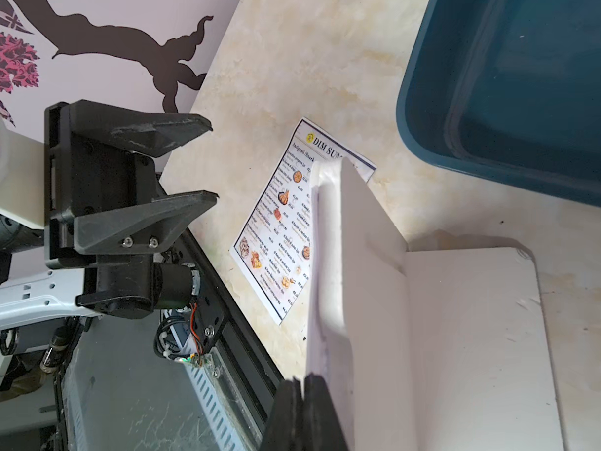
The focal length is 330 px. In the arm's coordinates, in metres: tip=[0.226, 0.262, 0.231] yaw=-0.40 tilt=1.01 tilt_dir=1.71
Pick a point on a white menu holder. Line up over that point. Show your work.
White menu holder: at (474, 398)
Going straight down, the gripper lands at: (486, 363)
Error right in the image ≈ -0.014 m
Error up in the image ≈ -0.024 m
Image right, in the arm's axes = (cos(yaw), sin(yaw)) = (cos(-0.40), sin(-0.40)) = (0.921, -0.389)
Image up, in the arm's axes = (-sin(yaw), cos(yaw)) = (0.389, 0.921)
Move = error right × image right + error up × image up = -0.014 × (0.921, -0.389) + (-0.024) × (0.389, 0.921) = (-0.022, -0.017) m
Goal = tip + move = (0.226, 0.262) + (-0.022, -0.017) = (0.204, 0.245) m
Distance to move = √((-0.022)² + (-0.017)²) = 0.028 m
Already lined up (within 0.02 m)? 0.028 ≥ 0.02, so no
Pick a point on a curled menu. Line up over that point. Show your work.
Curled menu: at (271, 250)
Going straight down, the gripper lands at: (486, 363)
Error right in the image ≈ -0.239 m
Error up in the image ≈ 0.118 m
Image right, in the arm's axes = (cos(yaw), sin(yaw)) = (cos(-0.40), sin(-0.40)) = (0.921, -0.389)
Image up, in the arm's axes = (-sin(yaw), cos(yaw)) = (0.389, 0.921)
Move = error right × image right + error up × image up = -0.239 × (0.921, -0.389) + 0.118 × (0.389, 0.921) = (-0.174, 0.202) m
Goal = tip + move = (0.226, 0.262) + (-0.174, 0.202) = (0.052, 0.464) m
Distance to move = √((-0.174)² + 0.202²) = 0.267 m
Already lined up (within 0.02 m)? 0.267 ≥ 0.02, so no
